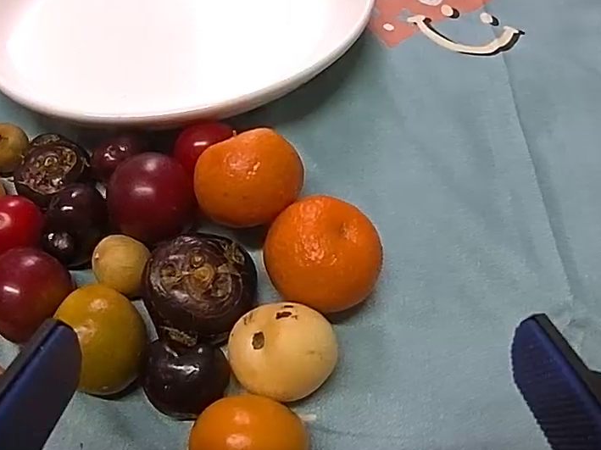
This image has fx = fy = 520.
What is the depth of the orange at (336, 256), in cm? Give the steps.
Actual size ≈ 4.4 cm
Edge pixels: (268, 234), (379, 271)
Apparent size = √((379 - 268)² + (271 - 234)²) = 117 px
Depth = focal length × actual size / apparent size = 520 × 4.4 / 117 = 19.6 cm
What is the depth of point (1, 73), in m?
0.253
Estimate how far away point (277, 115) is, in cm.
27.7
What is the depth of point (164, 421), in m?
0.176
